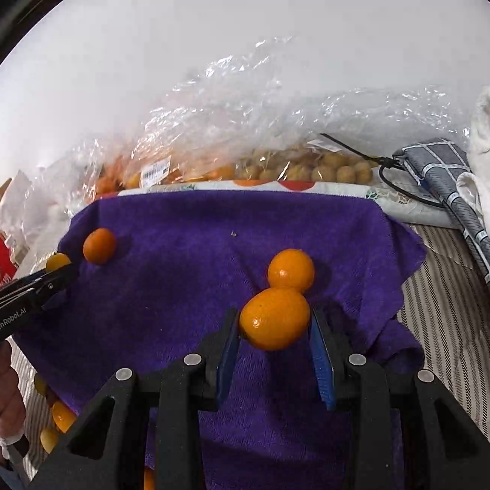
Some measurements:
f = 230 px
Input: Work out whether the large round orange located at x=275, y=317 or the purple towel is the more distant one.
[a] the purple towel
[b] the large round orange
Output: a
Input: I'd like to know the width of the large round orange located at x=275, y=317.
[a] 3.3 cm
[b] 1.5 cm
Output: a
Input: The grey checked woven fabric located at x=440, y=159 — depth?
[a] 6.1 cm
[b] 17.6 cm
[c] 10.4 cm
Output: b
